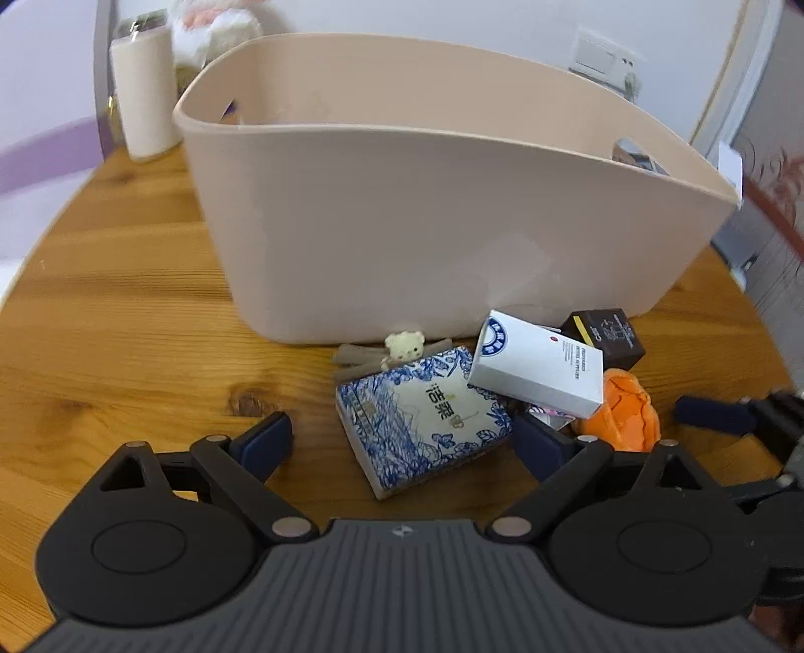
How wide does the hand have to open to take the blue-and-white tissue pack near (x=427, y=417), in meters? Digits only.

0.058

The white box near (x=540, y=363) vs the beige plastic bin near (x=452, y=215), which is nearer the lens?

beige plastic bin

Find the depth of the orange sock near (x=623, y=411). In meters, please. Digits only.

0.152

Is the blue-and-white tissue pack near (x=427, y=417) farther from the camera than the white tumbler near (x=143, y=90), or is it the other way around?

white tumbler

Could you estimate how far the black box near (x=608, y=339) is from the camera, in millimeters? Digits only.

175

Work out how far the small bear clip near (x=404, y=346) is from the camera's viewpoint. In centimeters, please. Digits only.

16.8

